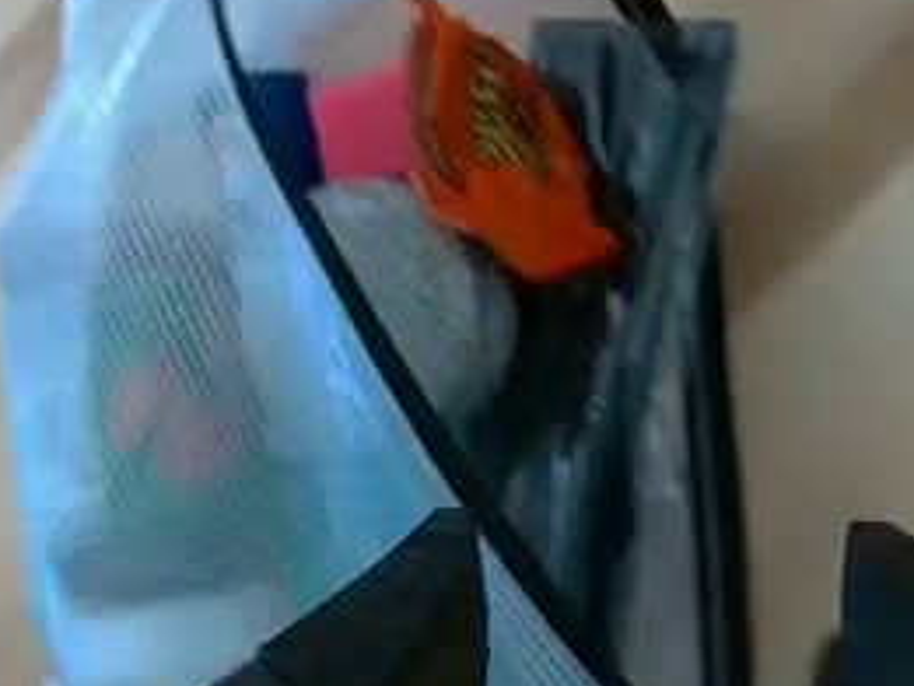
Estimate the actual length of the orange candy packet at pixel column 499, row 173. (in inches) 2.7 in
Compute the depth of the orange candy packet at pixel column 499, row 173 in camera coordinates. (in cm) 25.3 cm
